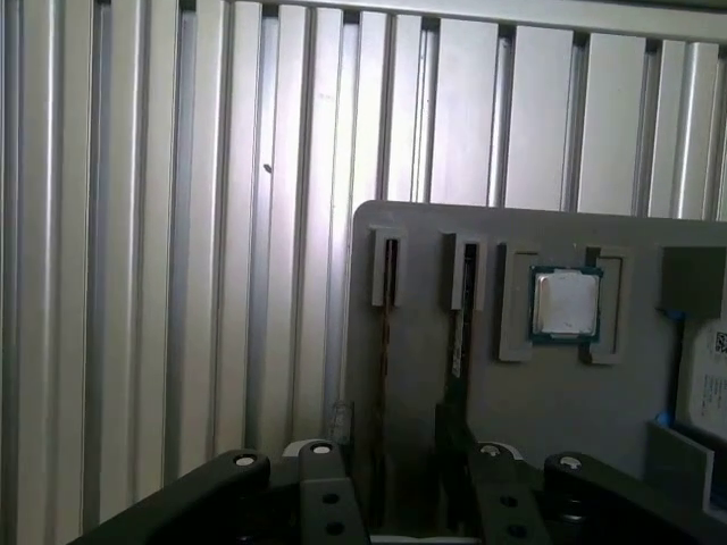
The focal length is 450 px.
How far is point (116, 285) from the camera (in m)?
0.222
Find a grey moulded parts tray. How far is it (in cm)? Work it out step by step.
Pixel: (541, 397)
Endpoints: (348, 352), (675, 372)
Size in pixels = √((675 - 348)² + (372 - 352)²) = 328 px
Physical size ≈ 17.1 cm
Distance = focal length × physical size / size in pixels = 450 × 17.1 / 328 = 23.5 cm
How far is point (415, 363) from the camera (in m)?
0.222
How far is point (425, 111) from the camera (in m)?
0.225
